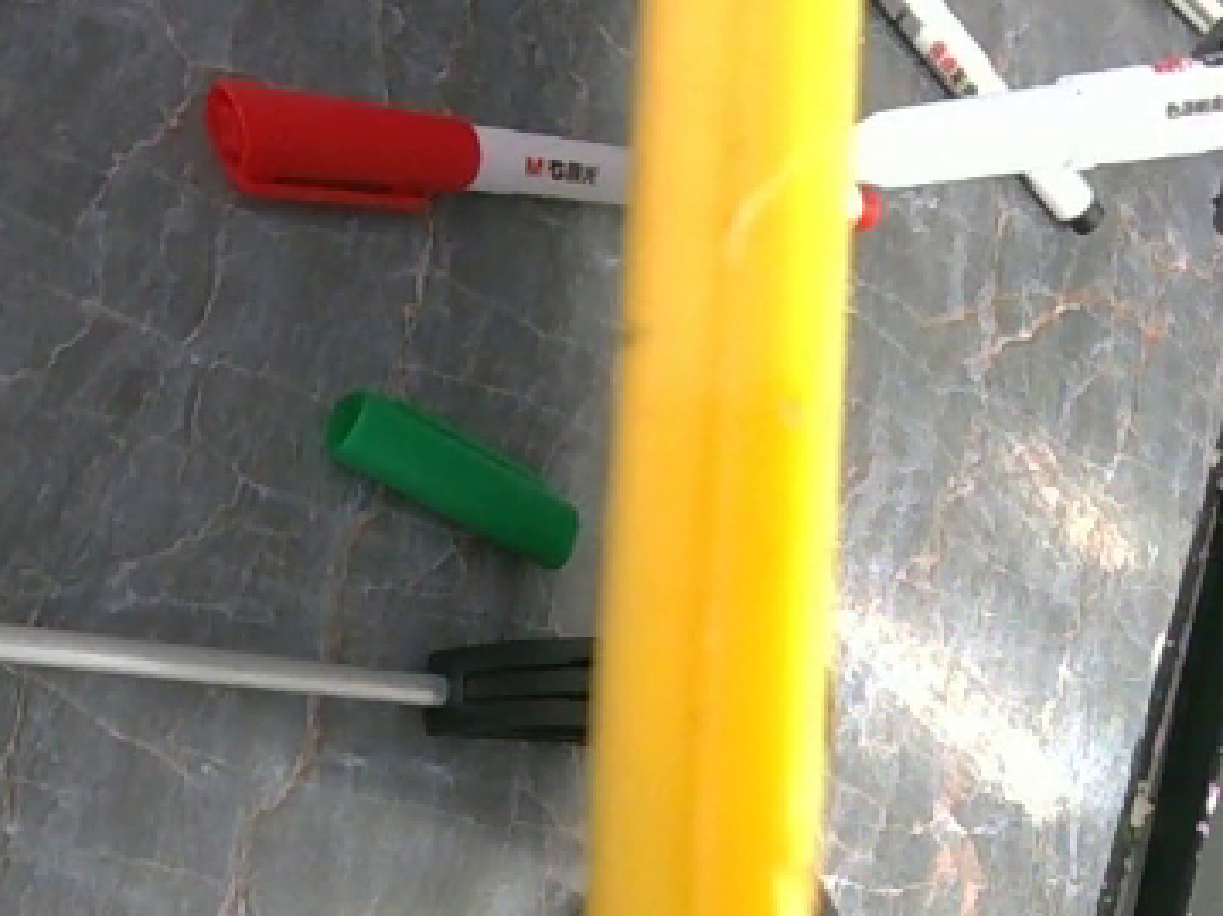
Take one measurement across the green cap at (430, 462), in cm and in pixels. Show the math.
Real size ≈ 4.4 cm
Edges: (332, 412), (575, 536)
Apparent size = √((575 − 332)² + (536 − 412)²) = 273 px
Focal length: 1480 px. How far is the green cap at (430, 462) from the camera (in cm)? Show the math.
Depth = focal length × real size / apparent size = 1480 × 4.4 / 273 = 23.9 cm
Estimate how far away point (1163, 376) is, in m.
0.40
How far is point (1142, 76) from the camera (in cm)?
15.7
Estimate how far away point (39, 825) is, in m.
0.19
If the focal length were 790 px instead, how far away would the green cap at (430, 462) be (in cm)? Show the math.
Depth = focal length × real size / apparent size = 790 × 4.4 / 273 = 12.7 cm
